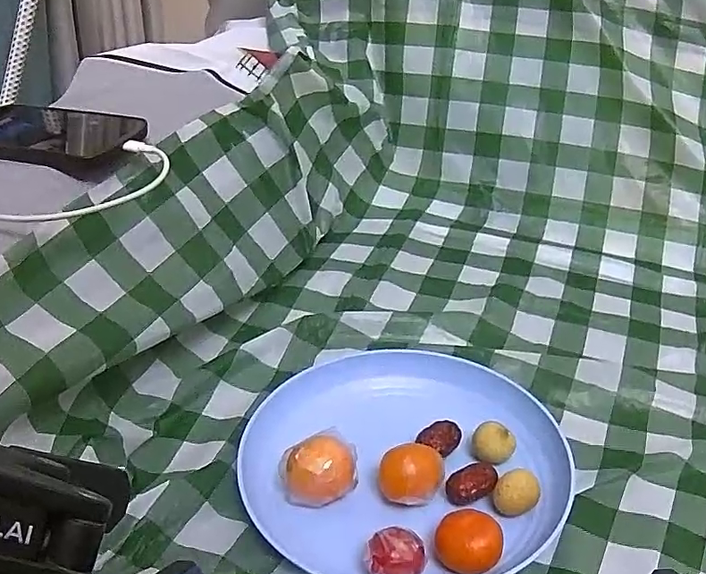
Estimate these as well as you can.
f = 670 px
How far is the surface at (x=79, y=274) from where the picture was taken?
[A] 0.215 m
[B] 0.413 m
[B] 0.413 m
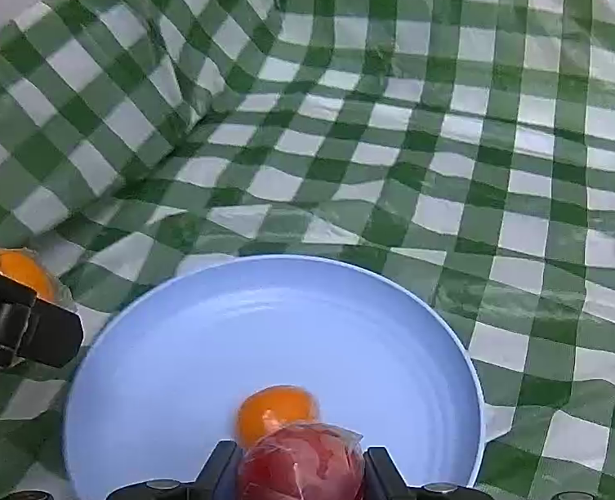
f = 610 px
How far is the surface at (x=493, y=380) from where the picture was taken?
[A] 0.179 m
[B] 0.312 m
[B] 0.312 m
